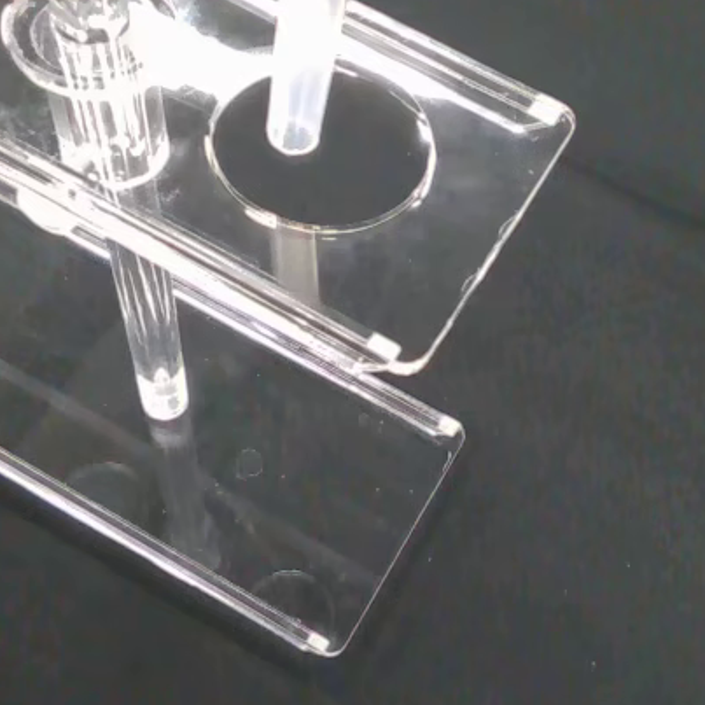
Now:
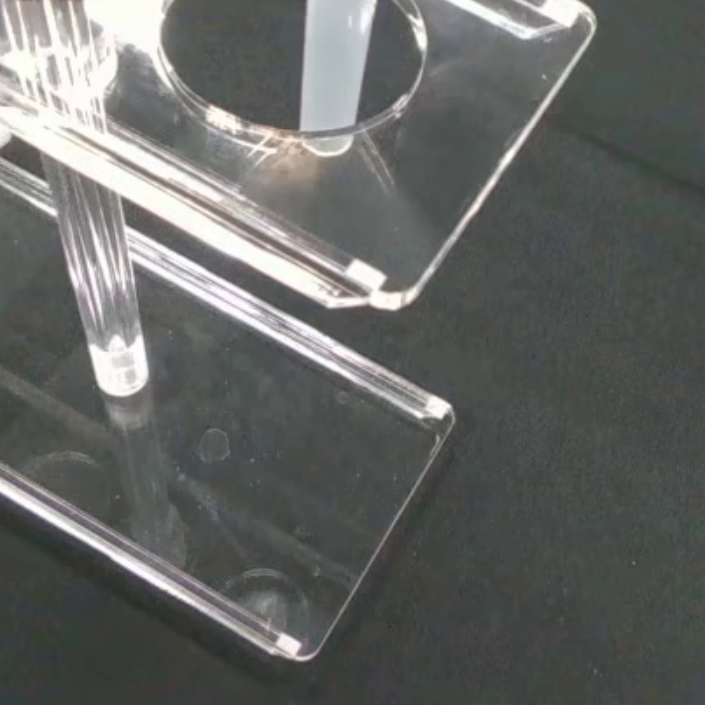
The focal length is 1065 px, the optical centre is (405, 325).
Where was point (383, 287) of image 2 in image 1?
[399, 358]
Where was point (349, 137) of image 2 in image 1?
[368, 226]
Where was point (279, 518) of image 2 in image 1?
[307, 529]
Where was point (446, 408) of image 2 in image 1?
[457, 427]
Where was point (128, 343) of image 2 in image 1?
[171, 375]
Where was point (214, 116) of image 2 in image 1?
[258, 212]
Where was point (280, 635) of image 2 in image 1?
[310, 633]
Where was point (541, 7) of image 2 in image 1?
[529, 108]
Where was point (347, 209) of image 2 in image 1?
[368, 288]
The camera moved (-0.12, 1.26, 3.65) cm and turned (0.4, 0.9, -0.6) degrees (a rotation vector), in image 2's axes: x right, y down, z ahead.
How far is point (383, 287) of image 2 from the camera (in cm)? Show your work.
Same point in image 1: (399, 358)
Lens distortion: small
With the camera's turn undone = (399, 358) rotated by (-0.4, -0.9, 0.6) degrees = (382, 365)
Shift in y = 365 - 287 = 78 px
Pixels from centre = 365 - 325 = 40 px
Depth = (focal length · move down - pixels from centre · move ahead) / shift = (1065 · 1.26 - 40 · 3.65) / 78 = (1341.9 - 146) / 78 = 1195.9 / 78 = 15.3 cm
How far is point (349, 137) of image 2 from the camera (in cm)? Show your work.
Same point in image 1: (368, 226)
Lens distortion: small
With the camera's turn undone = (368, 226) rotated by (-0.4, -0.9, 0.6) degrees = (352, 233)
Shift in y = 233 - 137 = 96 px
Pixels from centre = 233 - 325 = -92 px
Depth = (focal length · move down - pixels from centre · move ahead) / shift = (1065 · 1.26 - (-92) · 3.65) / 96 = (1341.9 - (-335.8)) / 96 = 1677.7 / 96 = 17.5 cm
